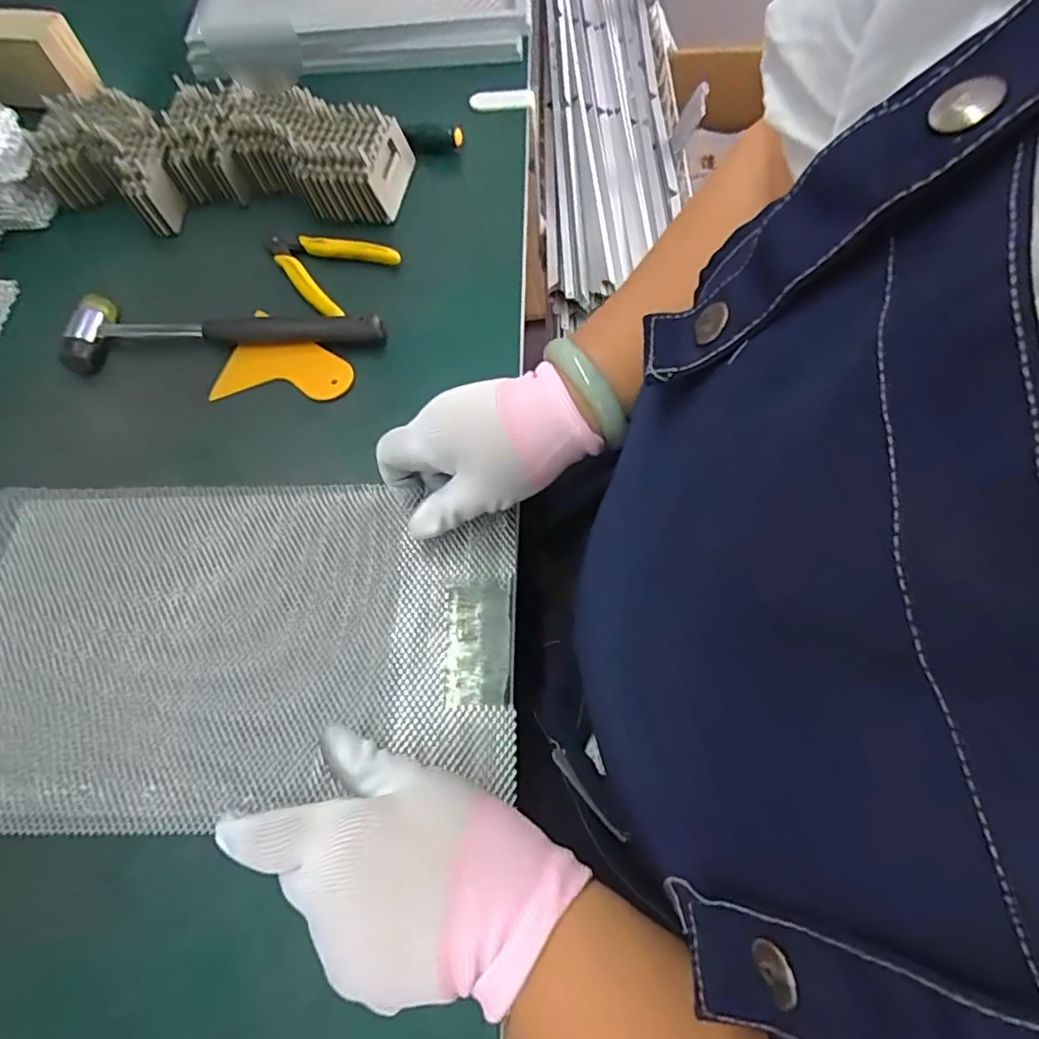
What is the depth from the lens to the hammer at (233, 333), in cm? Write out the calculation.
Edge pixels: (61, 335), (387, 335)
Physical size across the view ~ 24.6 cm
Apparent size = 387 - 61 = 326 px
Focal length ~ 600 px
Distance from the camera = focal length * physical size / apparent size = 600 * 24.6 / 326 = 45.3 cm
